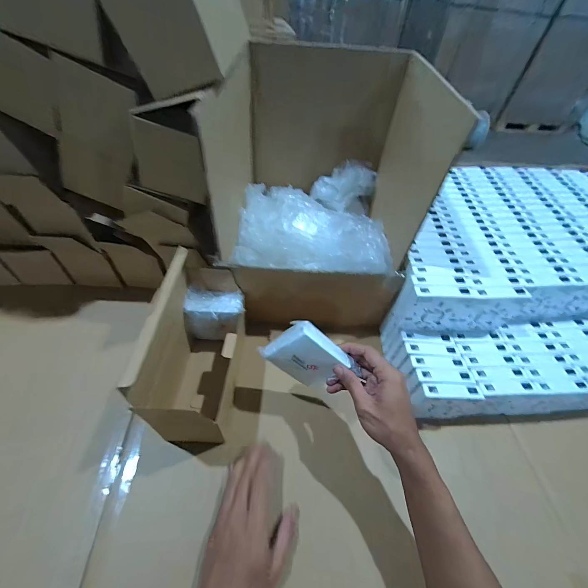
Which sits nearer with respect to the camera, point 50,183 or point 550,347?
point 50,183

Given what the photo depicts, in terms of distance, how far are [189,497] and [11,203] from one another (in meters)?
0.501

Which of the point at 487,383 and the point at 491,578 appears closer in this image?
the point at 491,578

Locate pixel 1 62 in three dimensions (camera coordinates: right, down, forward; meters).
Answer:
(-0.341, -0.271, 0.328)

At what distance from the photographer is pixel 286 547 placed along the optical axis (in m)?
0.325

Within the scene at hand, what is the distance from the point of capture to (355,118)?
529mm

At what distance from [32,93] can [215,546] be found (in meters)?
0.578

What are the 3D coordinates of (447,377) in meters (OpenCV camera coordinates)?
(0.222, 0.121, 0.409)

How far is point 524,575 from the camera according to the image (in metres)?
0.341

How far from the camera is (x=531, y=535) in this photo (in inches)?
14.11

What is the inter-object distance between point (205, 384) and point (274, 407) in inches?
4.67

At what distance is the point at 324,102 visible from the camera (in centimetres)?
51.9

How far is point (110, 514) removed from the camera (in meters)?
0.349

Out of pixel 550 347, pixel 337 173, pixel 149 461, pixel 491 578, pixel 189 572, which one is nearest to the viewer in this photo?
pixel 491 578

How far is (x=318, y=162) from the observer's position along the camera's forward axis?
1.920 feet

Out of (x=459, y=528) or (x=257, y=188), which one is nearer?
(x=459, y=528)

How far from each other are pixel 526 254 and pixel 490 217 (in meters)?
0.102

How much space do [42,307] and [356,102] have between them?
73.6cm

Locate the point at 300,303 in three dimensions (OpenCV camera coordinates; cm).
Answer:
(1.2, 1.9, 53.5)

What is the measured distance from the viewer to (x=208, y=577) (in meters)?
0.291

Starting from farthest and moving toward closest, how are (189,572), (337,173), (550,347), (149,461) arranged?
1. (337,173)
2. (550,347)
3. (149,461)
4. (189,572)

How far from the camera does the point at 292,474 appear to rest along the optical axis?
0.394 meters

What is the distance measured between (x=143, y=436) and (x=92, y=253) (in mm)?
327
